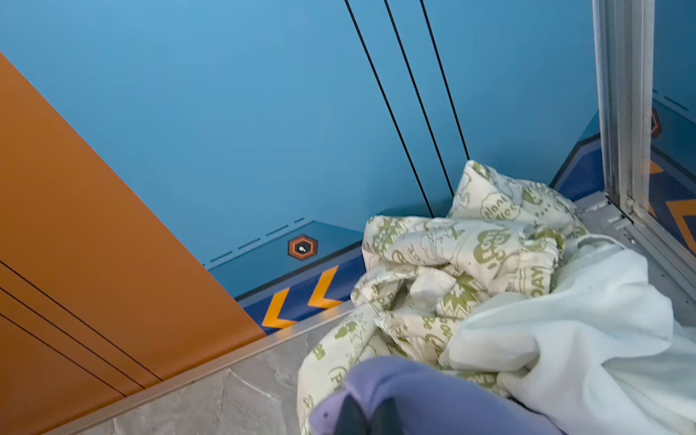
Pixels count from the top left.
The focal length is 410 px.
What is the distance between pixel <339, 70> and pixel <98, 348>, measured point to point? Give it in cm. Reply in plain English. A string stretched from pixel <339, 70> to pixel <98, 348> would measure 55.4 cm.
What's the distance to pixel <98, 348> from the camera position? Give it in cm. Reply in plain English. The range from the camera to pixel <98, 348> is 66.6 cm.
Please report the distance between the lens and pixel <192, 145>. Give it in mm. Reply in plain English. Pixel <192, 145> sits 476 mm from the camera.
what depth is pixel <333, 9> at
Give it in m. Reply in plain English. The distance between the lens and pixel <333, 9> is 0.402 m.
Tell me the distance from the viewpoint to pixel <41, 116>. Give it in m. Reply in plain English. In this image, the depth of pixel <41, 116> is roughly 0.438 m.
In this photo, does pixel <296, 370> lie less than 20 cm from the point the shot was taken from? No.
